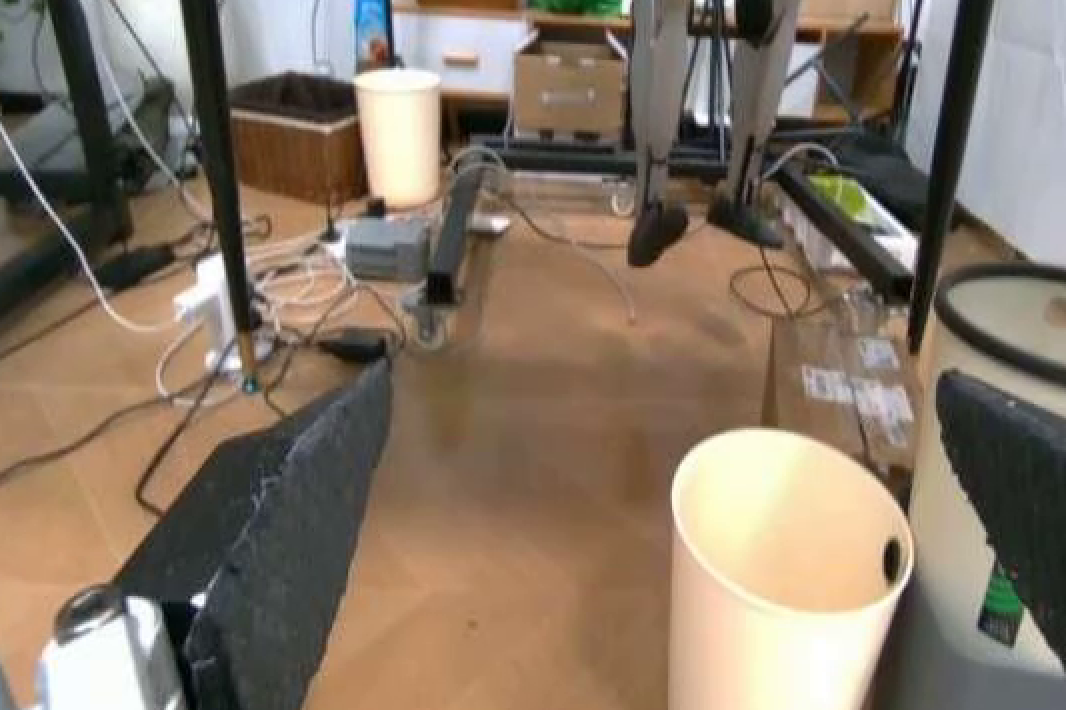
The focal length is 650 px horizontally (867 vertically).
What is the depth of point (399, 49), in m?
2.242
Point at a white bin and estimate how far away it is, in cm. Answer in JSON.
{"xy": [791, 541], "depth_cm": 72.4}
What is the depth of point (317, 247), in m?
1.683
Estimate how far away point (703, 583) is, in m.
0.573
